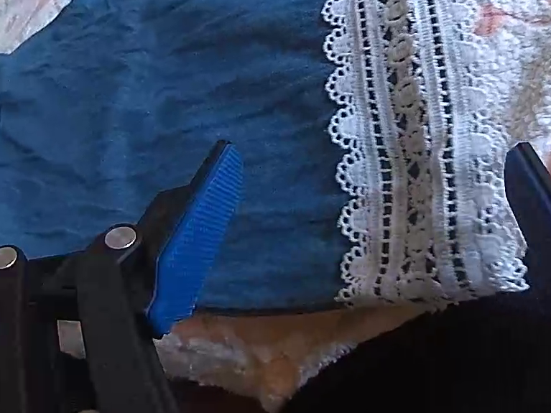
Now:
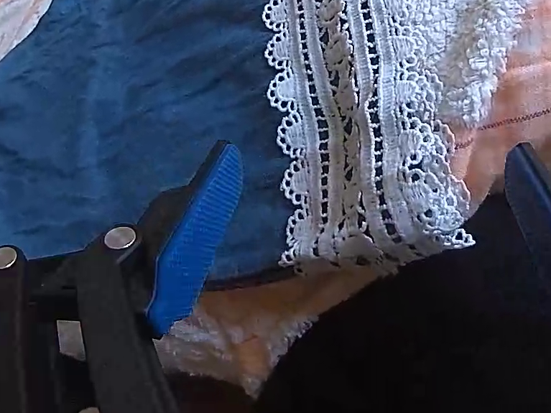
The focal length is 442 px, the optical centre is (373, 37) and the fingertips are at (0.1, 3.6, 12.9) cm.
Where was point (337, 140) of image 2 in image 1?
[400, 183]
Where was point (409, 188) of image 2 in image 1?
[483, 240]
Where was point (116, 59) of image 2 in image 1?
[149, 68]
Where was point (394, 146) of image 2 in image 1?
[468, 198]
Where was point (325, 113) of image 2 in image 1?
[389, 154]
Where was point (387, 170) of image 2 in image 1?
[461, 221]
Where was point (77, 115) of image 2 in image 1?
[103, 124]
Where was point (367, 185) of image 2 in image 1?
[439, 233]
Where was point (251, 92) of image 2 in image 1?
[310, 125]
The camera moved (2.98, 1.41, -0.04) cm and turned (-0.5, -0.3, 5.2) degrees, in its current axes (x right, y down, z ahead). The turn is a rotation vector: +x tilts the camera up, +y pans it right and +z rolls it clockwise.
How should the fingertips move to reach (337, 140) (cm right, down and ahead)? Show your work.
Same point in image 1: (400, 183)
Lens distortion: small
With the camera's turn undone = (400, 183) rotated by (0.5, 0.3, -5.2) degrees = (415, 176)
Disparity in x = 415 - 337 = 78 px
Pixels from centre = 415 - 373 = 42 px
Depth = (focal length × move right - pixels from centre × move ahead) / disparity = (442 × 2.98 - 42 × (-0.04)) / 78 = (1317.16 - (-1.68)) / 78 = 1318.84 / 78 = 16.9 cm
Right of the camera ≈ -1.4 cm
Down from the camera ≈ 4.1 cm
From the fingertips = (right, down, depth) - fingertips = (-1.4, 4.1, 16.9) - (0.1, 3.6, 12.9) = (-1.5, 0.5, 4.0) cm
Between the fingers? no
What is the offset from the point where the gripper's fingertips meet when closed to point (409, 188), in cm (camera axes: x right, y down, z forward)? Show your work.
Same point in image 1: (483, 240)
Lens distortion: too large to triangulate
Depth ≈ 12.8 cm
Right of the camera ≈ 1.1 cm
Down from the camera ≈ 4.6 cm
From the fingertips = (right, down, depth) - fingertips = (1.1, 4.6, 12.8) - (0.1, 3.6, 12.9) = (1.0, 1.0, -0.1) cm
Between the fingers? yes
